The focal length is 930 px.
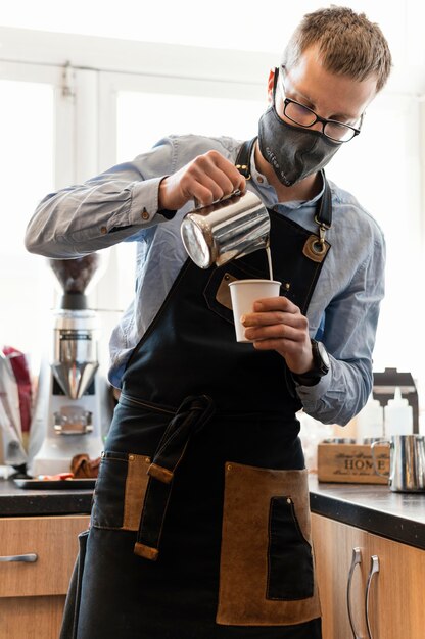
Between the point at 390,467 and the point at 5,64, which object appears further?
the point at 5,64

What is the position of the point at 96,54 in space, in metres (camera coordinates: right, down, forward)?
(-0.37, -0.84, 2.95)

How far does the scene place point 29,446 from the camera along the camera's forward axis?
2.57 m

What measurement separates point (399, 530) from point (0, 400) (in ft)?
4.30

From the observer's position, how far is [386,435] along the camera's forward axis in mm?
2676

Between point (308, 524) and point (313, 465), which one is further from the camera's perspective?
point (313, 465)

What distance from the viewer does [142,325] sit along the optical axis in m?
1.42

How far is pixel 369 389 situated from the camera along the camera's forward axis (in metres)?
1.57

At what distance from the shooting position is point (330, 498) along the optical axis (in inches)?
75.8

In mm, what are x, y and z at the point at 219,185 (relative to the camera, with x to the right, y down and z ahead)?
(9, -176, 1214)

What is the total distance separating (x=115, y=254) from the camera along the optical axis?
9.72 feet

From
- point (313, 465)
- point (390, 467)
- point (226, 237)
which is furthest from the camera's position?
point (313, 465)

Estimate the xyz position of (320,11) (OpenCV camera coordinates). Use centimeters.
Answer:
(17, -49, 148)

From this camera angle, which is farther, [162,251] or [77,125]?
[77,125]

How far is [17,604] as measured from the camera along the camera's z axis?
6.59ft

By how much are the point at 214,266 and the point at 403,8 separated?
2.09 meters

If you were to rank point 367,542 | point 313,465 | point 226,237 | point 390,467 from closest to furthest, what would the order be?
point 226,237 → point 367,542 → point 390,467 → point 313,465

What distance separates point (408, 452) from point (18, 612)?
93cm

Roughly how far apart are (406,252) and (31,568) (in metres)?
1.77

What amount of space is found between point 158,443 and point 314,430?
1.46m

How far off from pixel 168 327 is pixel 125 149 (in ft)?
5.59

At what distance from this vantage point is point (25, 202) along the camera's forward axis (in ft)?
9.51

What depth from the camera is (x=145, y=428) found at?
139 cm
